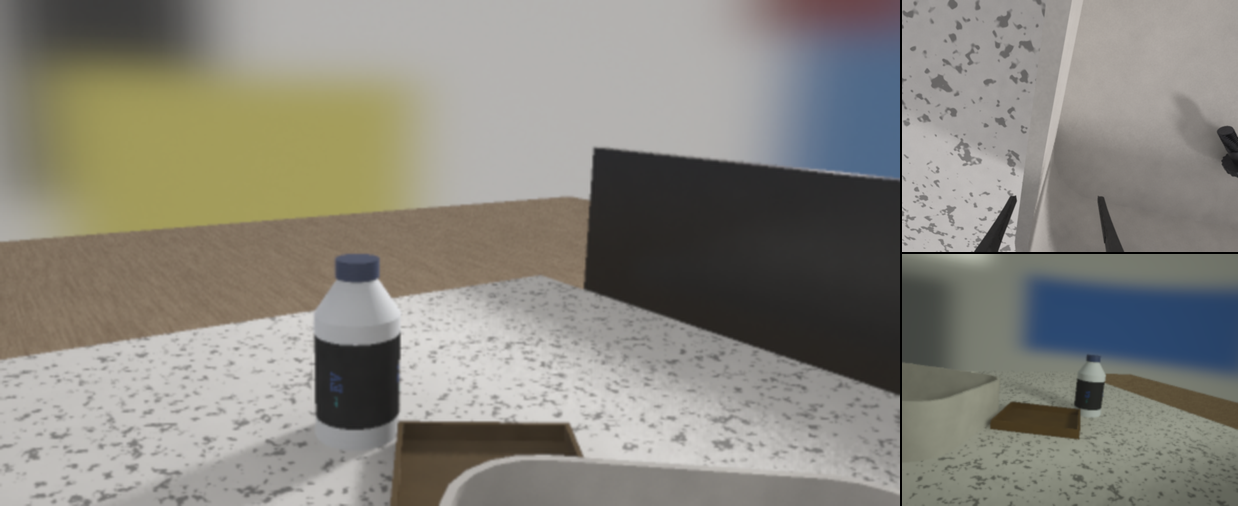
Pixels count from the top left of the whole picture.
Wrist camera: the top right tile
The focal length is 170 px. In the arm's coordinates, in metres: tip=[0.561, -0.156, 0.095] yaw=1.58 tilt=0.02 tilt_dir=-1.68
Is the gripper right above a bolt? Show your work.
Bolt: at (1231, 149)
Going straight down, the gripper lands at: (1061, 165)
Gap right in the picture ≈ 0.103 m
Gap up in the picture ≈ 0.022 m
Picture right, in the arm's axes = (cos(yaw), sin(yaw)) = (cos(1.58), sin(1.58)) = (-0.009, 1.000)
Picture up, in the arm's axes = (-sin(yaw), cos(yaw)) = (-1.000, -0.009)
Move = gap right × picture right + gap up × picture up = 0.103 × (-0.009, 1.000) + 0.022 × (-1.000, -0.009) = (-0.023, 0.103) m
Target = tip + move = (0.561, -0.156) + (-0.023, 0.103) = (0.538, -0.053) m
Length of the move = √((-0.023)² + 0.103²) = 0.106 m
Lined up (within 0.02 m)? 0.106 ≥ 0.02, so no
